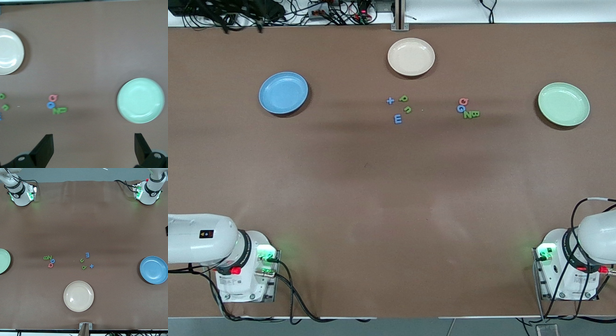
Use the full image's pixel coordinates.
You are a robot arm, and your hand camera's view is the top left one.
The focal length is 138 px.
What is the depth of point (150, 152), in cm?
11.1
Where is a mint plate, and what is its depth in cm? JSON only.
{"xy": [140, 101], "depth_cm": 61.4}
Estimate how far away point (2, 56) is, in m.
0.606
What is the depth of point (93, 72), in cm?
61.4
